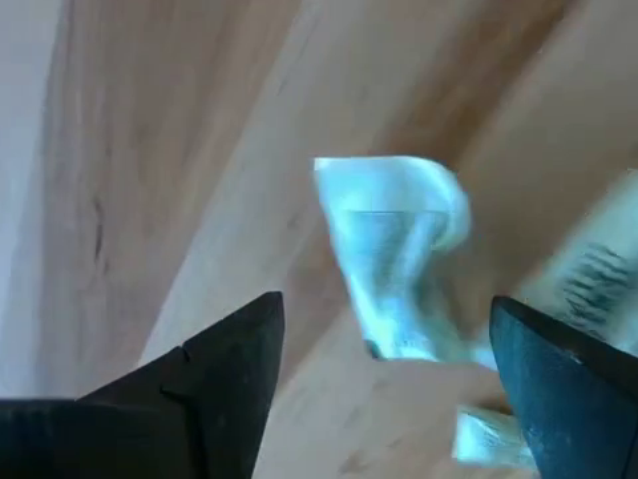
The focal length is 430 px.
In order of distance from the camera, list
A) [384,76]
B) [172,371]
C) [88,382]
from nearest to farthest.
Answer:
[172,371], [384,76], [88,382]

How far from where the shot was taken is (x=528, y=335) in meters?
0.083

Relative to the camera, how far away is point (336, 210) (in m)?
0.101

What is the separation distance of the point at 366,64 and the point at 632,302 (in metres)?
0.083

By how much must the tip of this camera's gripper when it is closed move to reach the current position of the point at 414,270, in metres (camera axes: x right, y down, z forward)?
(0.004, -0.013, -0.006)

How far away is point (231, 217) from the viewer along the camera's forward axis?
0.111 meters

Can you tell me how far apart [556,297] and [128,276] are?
0.116 m

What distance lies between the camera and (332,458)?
150 millimetres

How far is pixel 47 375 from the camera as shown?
0.516 ft

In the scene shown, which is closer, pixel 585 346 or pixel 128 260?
pixel 585 346

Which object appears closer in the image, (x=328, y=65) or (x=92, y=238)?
(x=328, y=65)

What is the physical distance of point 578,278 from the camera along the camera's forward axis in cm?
9.8

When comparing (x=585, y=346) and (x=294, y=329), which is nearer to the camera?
(x=585, y=346)

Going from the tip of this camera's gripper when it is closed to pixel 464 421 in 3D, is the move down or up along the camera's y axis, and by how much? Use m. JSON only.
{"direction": "down", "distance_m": 0.036}

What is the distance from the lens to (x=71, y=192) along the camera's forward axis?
4.63 inches

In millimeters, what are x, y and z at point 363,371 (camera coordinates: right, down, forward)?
(14, 40, 128)

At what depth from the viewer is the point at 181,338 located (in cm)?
13.6

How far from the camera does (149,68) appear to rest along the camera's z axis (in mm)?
98

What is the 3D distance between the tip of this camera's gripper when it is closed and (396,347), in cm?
1.0

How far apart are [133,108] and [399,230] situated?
0.067m

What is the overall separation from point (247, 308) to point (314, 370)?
44 mm

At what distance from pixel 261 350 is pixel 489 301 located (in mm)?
59

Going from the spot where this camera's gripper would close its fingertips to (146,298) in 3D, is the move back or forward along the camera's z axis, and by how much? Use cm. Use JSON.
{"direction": "forward", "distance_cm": 2.2}

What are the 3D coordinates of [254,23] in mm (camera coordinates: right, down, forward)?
(-13, -44, 88)

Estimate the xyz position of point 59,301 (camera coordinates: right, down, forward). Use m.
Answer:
(-0.079, 0.019, 0.138)

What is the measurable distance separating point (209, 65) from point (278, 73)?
0.015m

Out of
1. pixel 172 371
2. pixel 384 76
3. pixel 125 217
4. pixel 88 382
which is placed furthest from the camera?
pixel 88 382
